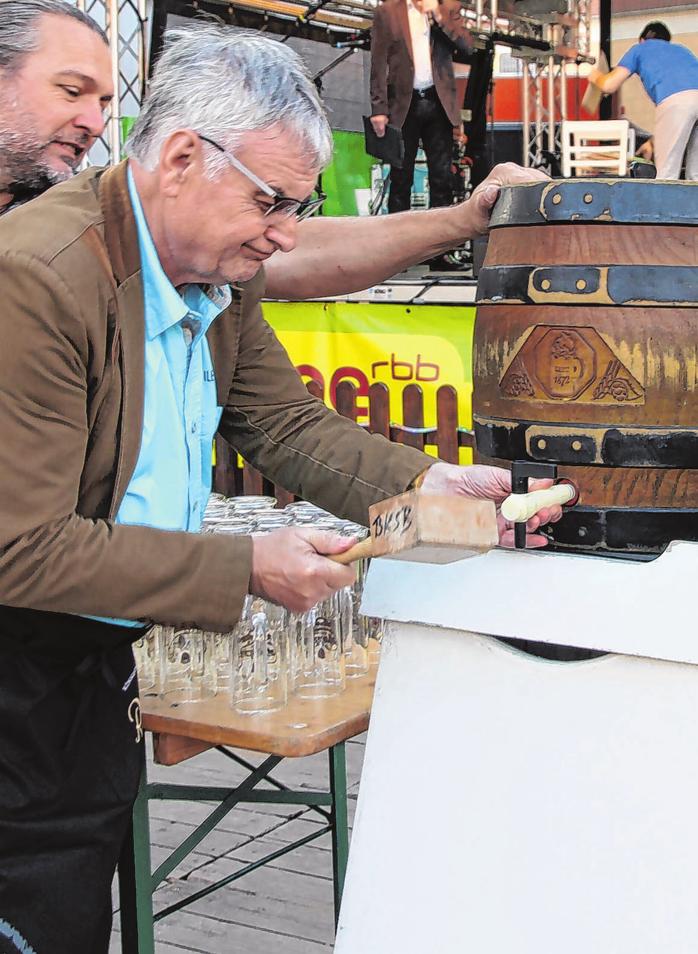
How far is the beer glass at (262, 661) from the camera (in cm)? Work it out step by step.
Edges: (259, 598), (256, 712)
Physical span ≈ 19.9 cm
Span in pixels = √((259 − 256)² + (712 − 598)²) = 114 px
Focal length ≈ 1080 px
Distance from the camera = focal length × physical span ÷ span in pixels = 1080 × 19.9 ÷ 114 = 188.5 cm
